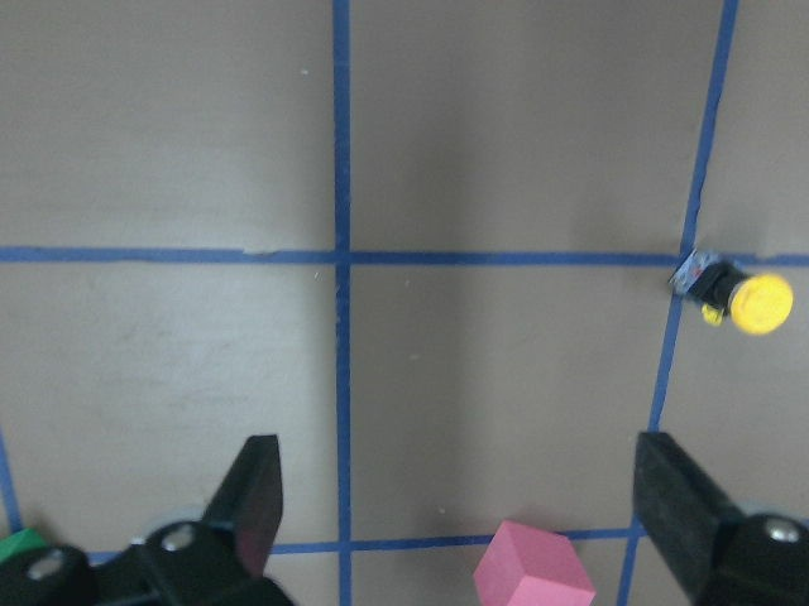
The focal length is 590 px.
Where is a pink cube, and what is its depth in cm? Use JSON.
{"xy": [529, 567], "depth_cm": 42.9}
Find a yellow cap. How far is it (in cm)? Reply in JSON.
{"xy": [762, 297], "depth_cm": 35.0}
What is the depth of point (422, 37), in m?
0.354
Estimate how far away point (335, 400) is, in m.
0.424
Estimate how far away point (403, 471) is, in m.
0.449
